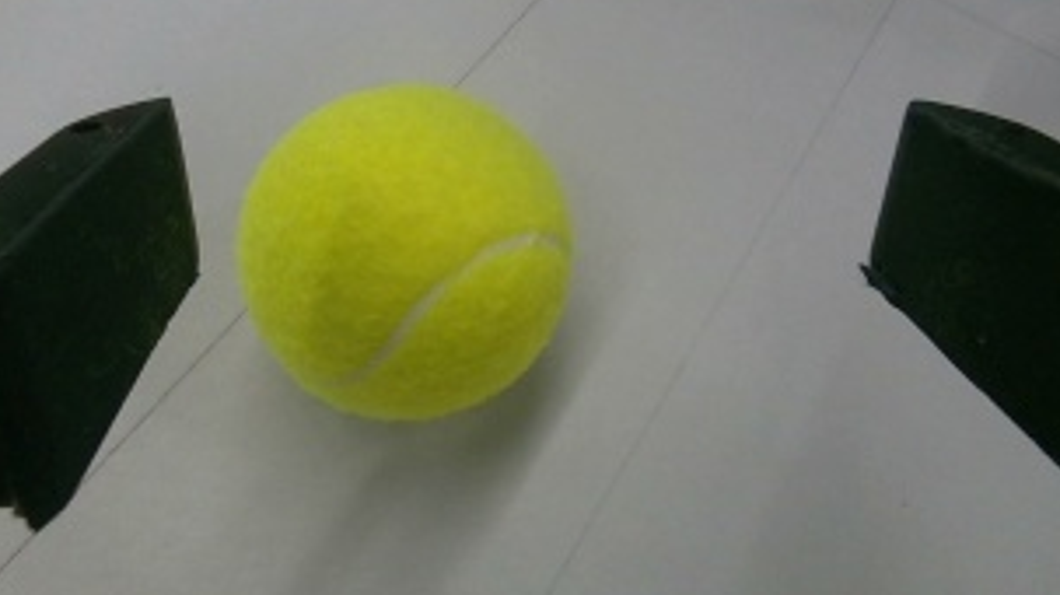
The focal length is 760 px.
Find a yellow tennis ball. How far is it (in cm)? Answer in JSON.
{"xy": [407, 236], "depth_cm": 12.5}
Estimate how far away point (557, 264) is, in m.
0.143
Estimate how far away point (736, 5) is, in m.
0.244
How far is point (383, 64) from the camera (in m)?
0.222
